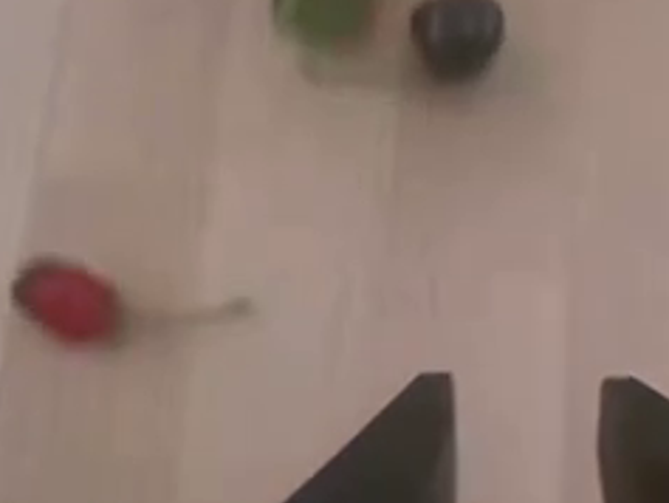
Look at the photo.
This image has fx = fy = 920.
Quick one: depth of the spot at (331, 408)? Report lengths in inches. 8.9
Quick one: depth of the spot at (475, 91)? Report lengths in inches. 9.7
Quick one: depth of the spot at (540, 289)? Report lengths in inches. 9.1
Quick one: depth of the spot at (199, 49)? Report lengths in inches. 10.1
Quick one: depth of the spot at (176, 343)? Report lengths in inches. 9.2
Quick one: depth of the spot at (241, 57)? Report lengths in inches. 10.1
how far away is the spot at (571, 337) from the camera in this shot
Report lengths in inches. 8.9
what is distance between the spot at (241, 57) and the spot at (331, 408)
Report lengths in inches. 3.9
